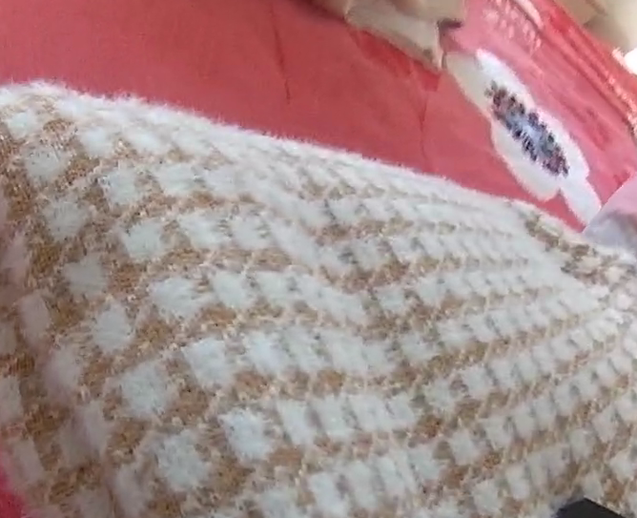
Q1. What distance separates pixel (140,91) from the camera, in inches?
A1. 13.9 in

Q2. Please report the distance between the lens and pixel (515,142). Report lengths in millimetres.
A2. 698 mm

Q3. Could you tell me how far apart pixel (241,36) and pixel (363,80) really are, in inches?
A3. 4.6 in

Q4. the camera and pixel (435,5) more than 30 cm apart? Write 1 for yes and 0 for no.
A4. 1

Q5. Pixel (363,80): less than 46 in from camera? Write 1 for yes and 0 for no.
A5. 1

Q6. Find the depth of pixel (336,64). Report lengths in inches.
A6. 20.3 in

